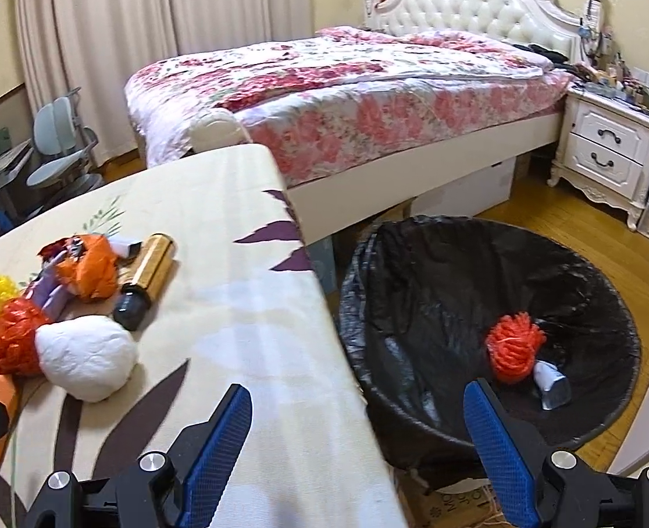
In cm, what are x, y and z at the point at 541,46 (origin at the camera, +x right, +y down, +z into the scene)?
(119.0, -130.3, 149.6)

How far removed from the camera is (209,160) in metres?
0.393

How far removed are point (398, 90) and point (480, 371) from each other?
2.391ft

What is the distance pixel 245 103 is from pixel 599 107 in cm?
152.1

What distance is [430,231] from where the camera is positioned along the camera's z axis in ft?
1.201

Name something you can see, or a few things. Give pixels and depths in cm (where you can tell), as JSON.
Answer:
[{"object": "bed", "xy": [352, 99], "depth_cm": 75.0}, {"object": "red net ball", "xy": [514, 347]}, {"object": "black-lined bin", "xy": [468, 267], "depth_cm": 36.8}, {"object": "small white scrap", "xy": [549, 384], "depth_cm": 26.0}, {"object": "white nightstand", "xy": [608, 150], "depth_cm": 120.3}]

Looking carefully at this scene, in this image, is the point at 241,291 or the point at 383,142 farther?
the point at 383,142

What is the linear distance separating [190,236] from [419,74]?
0.866m

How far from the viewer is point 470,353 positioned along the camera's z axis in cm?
34.3

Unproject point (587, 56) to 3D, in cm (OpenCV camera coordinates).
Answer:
(135.7, -117.9, 128.6)

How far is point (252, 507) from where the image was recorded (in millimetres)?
116

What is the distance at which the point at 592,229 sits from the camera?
4.151ft

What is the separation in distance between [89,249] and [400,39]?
2.131 metres

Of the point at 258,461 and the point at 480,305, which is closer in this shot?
the point at 258,461

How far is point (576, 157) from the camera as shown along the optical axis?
4.482 ft

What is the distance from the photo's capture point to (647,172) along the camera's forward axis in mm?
1070

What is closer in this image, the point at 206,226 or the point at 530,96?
the point at 206,226

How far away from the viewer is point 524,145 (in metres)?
1.297
